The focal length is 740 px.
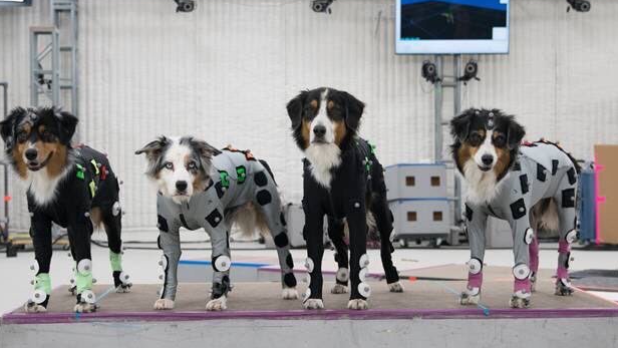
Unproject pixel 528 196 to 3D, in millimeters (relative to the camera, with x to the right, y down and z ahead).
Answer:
(1076, 108, 3634)

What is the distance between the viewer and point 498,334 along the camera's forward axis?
3.41 metres

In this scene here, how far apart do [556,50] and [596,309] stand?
33.2 ft

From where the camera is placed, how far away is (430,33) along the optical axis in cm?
1181

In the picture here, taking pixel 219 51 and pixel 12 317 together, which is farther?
pixel 219 51

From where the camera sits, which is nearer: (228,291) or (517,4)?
(228,291)

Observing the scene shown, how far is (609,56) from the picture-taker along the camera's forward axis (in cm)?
1277

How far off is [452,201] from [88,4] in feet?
22.8

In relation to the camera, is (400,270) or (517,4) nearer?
(400,270)

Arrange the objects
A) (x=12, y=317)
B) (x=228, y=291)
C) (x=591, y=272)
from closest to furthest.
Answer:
(x=12, y=317) → (x=228, y=291) → (x=591, y=272)

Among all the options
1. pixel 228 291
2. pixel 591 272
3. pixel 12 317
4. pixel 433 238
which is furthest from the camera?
pixel 433 238

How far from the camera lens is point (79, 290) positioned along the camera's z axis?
351 centimetres

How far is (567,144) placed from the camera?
12.7m

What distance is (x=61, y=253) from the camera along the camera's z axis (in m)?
11.0

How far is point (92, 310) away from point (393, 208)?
8.18 m

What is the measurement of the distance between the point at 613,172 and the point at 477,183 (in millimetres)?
8367

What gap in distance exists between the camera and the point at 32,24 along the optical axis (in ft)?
40.8

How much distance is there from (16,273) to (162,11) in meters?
5.75

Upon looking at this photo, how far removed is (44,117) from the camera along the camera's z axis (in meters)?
3.45

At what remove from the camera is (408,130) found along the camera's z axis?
12644 millimetres

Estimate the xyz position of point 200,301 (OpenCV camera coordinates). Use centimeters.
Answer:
(-56, 65, 378)

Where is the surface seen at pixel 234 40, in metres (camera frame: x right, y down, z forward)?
(-1.27, -2.26, 12.55)

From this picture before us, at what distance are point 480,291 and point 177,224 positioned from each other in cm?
153
